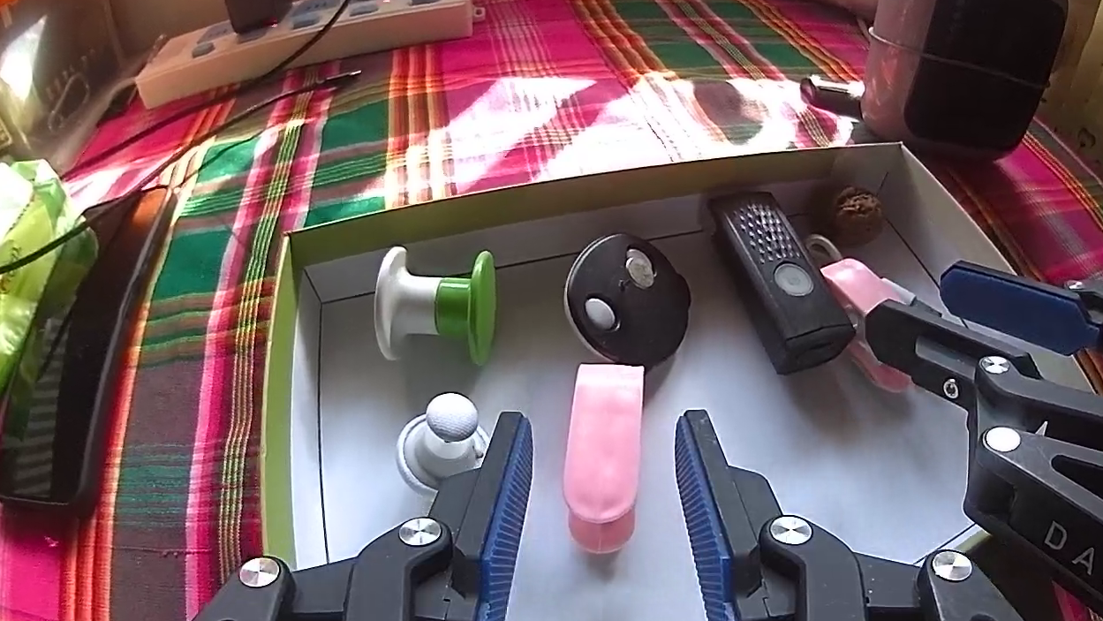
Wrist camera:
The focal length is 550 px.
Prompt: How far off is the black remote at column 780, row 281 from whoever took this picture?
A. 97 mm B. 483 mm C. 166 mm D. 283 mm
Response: C

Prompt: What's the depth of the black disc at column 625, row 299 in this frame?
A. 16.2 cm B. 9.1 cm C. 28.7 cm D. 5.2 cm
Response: A

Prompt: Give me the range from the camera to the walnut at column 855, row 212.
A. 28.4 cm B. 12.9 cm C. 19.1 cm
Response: C

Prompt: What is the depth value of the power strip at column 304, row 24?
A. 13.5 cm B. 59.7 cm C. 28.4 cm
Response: C

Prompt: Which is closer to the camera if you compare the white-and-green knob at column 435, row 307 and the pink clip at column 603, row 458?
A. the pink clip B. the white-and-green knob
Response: A

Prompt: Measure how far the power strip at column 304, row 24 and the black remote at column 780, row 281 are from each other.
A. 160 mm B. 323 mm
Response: B

